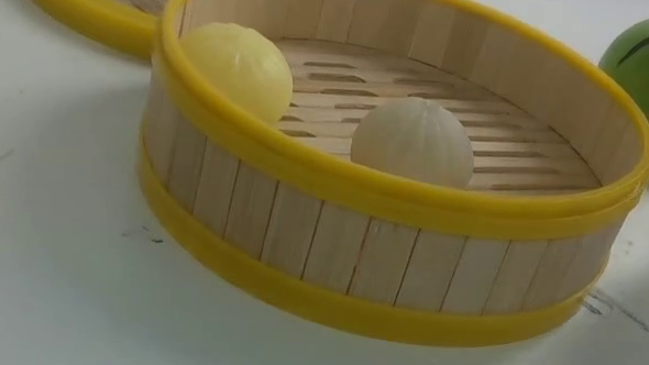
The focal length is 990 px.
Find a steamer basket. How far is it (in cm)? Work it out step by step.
Position in the image: (404, 261)
Opposite edges: (152, 84), (616, 232)
Size in pixels = √((616 - 152)² + (232 - 84)²) = 487 px
Real size ≈ 19.5 cm
Depth = focal length × real size / size in pixels = 990 × 19.5 / 487 = 39.6 cm
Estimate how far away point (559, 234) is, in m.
0.374
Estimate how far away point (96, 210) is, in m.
0.410
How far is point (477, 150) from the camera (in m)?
0.475
